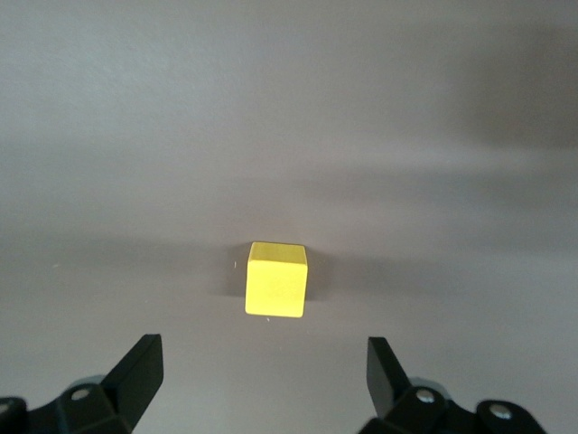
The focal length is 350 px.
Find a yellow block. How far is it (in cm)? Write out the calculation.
Pixel: (275, 266)
Endpoints: (274, 315), (279, 243)
Size in pixels = sqrt((279 - 274)**2 + (315 - 243)**2) = 72 px
Physical size ~ 6.3 cm
Distance from the camera = focal length * physical size / size in pixels = 350 * 6.3 / 72 = 30.6 cm
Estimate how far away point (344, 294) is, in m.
0.34
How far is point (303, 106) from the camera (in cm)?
29.7
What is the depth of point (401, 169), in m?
0.31
